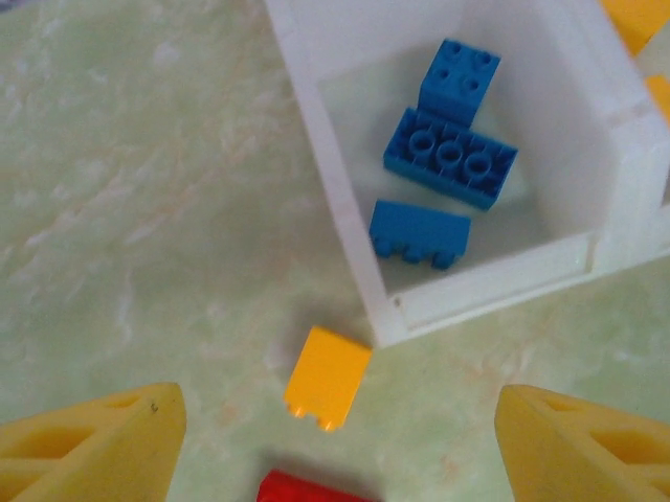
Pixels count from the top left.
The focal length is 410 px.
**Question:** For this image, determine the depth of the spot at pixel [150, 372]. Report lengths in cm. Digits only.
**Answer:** 23.8

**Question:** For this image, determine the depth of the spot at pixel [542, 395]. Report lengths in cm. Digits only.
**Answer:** 8.2

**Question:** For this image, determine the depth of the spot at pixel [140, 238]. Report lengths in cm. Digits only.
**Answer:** 25.7

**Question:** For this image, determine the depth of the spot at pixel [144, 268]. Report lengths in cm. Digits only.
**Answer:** 25.2

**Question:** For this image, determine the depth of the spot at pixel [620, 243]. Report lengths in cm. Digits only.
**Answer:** 18.2

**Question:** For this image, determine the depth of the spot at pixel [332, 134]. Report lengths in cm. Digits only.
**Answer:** 17.2

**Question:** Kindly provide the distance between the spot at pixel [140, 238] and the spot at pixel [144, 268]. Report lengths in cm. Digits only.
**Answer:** 1.9

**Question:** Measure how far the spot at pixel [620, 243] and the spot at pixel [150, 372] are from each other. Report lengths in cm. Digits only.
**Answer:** 25.3

